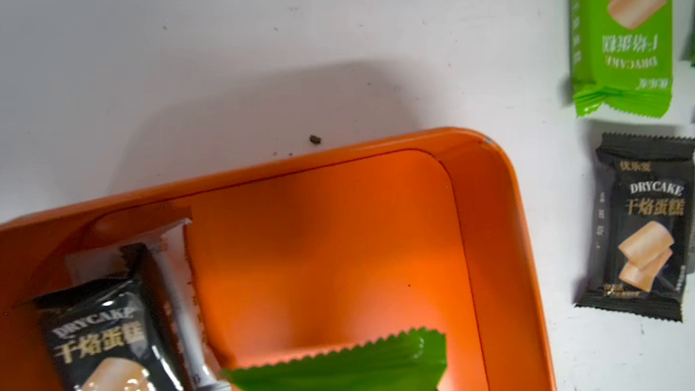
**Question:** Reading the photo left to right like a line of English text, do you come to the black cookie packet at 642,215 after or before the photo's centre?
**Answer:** After

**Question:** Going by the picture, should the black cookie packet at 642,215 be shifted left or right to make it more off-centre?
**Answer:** Right

